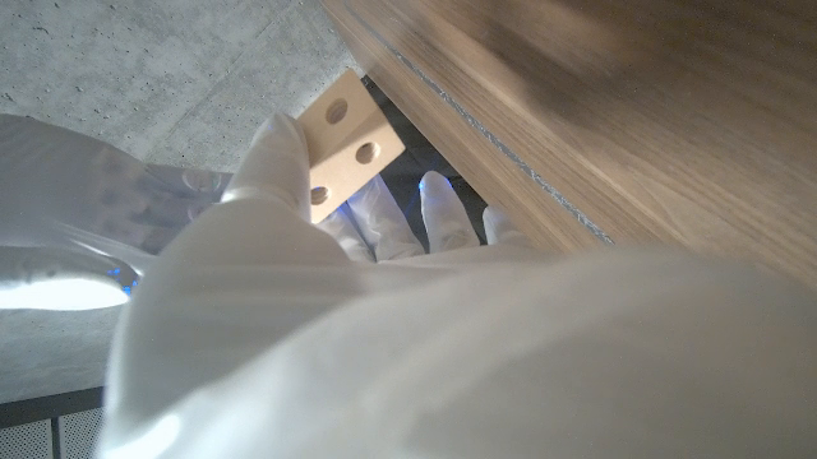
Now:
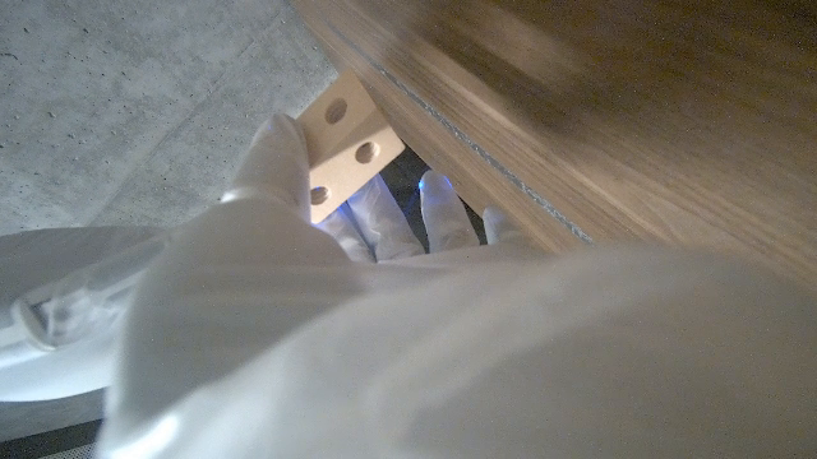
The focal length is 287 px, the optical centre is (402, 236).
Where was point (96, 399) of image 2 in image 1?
hidden
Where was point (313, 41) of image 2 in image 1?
[330, 23]
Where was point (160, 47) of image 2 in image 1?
[181, 26]
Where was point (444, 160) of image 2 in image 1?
[456, 146]
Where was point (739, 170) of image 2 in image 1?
[732, 157]
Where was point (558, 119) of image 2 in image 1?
[568, 106]
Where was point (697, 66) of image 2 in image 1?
[696, 57]
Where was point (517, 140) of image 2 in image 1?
[528, 127]
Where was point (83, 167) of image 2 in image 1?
[107, 142]
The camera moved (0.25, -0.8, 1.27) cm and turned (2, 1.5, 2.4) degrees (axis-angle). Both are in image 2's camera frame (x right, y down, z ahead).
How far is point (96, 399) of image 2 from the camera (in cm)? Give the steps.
Match in image 1: hidden, so can't triangulate
Estimated depth ≈ 109.7 cm
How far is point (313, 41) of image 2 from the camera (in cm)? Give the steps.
Match in image 1: (330, 23)
Lens distortion: small, but non-square pixels can throw off triangulation
Estimated depth ≈ 70.5 cm
